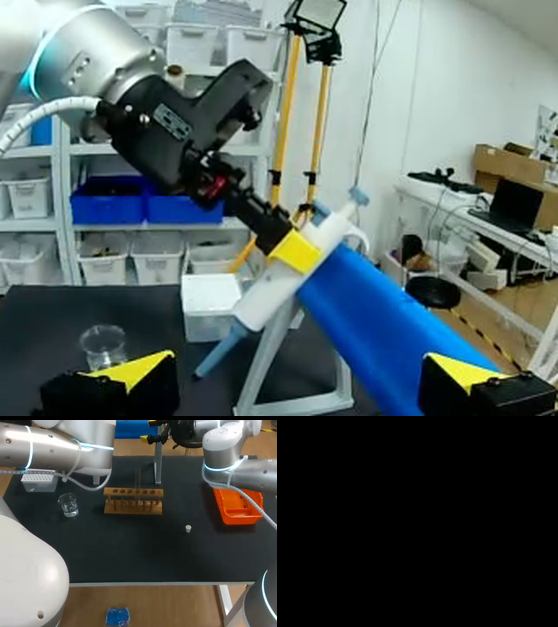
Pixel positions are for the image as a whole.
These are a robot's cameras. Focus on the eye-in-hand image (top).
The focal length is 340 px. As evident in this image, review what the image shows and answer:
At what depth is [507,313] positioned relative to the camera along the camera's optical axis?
1.78m

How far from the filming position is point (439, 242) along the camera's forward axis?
2744 mm

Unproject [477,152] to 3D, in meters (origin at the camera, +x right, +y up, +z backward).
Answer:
(1.816, 0.549, -2.774)

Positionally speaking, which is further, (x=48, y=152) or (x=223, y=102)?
(x=48, y=152)

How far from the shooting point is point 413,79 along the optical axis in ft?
8.43

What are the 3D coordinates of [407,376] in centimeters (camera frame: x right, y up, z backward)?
(7.4, -9.7, -17.1)

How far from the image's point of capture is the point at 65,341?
0.48 meters

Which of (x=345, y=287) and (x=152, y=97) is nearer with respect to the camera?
(x=152, y=97)

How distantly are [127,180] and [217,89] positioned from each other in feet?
6.93

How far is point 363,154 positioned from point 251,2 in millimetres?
1439

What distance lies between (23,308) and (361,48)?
2.59 metres

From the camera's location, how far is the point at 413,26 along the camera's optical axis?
244.1 cm

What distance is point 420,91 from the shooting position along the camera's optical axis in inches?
102.88

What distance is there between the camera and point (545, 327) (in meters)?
1.92

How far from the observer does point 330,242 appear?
264 mm

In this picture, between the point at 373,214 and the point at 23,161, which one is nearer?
the point at 23,161

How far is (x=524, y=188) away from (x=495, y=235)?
38.2cm
